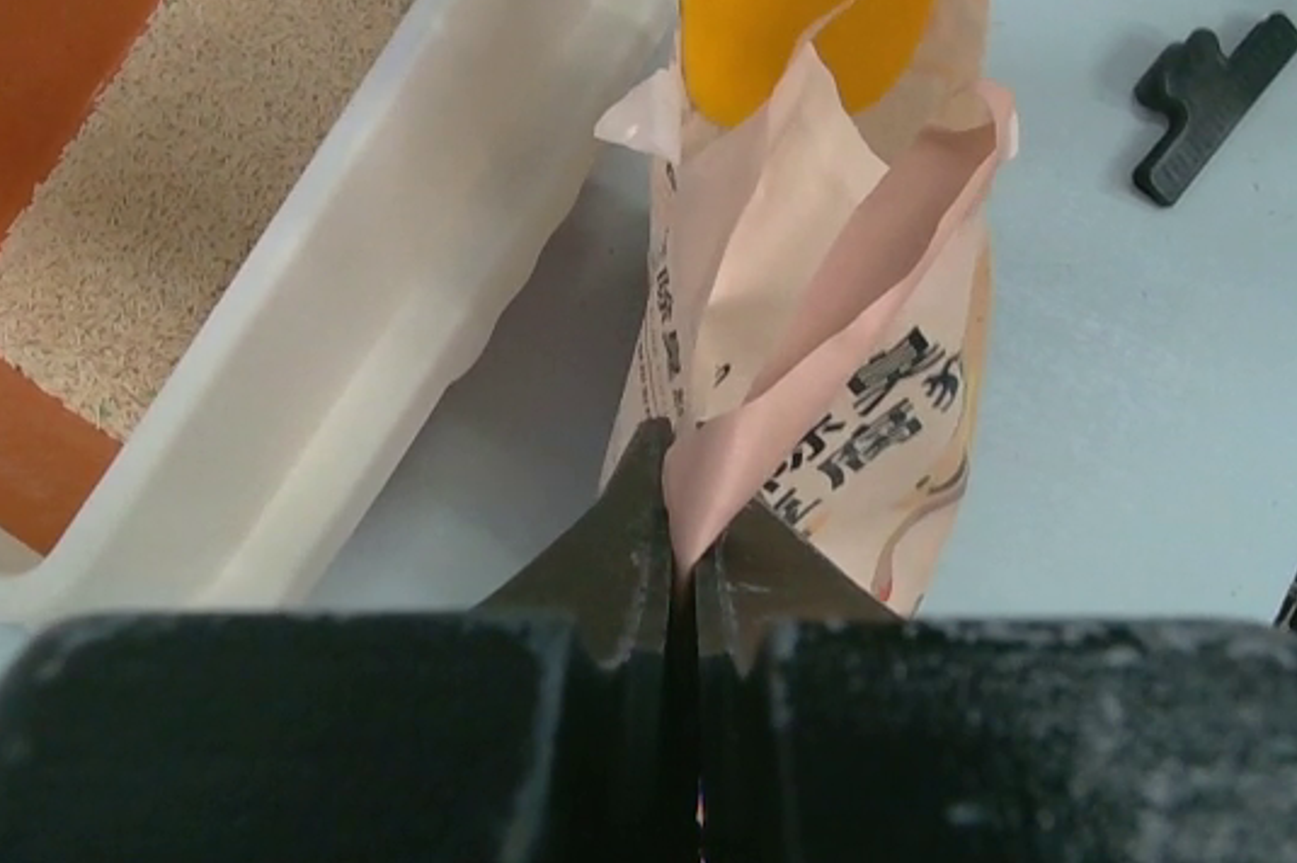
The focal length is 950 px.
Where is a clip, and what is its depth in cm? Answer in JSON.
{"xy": [1213, 105], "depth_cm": 40.6}
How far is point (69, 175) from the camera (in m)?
0.438
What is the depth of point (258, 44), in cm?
44.2
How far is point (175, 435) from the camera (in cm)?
24.7
